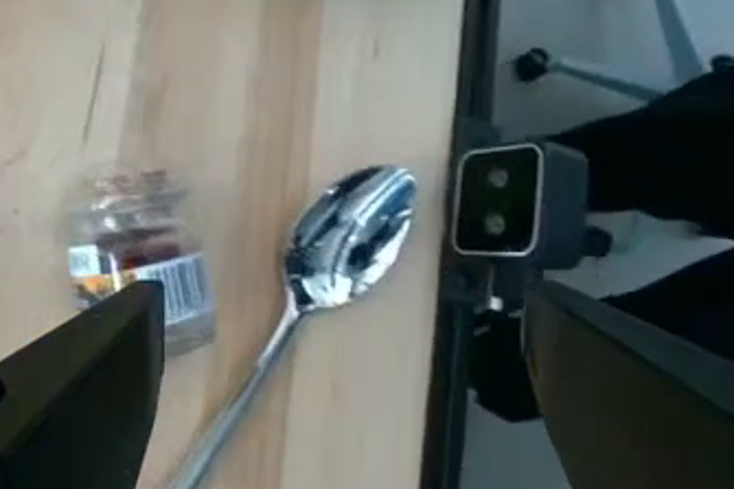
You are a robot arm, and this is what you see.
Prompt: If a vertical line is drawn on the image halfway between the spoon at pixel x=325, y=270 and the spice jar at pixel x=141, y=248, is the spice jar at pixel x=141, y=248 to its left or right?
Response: Left

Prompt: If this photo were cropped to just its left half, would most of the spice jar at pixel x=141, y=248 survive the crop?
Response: Yes

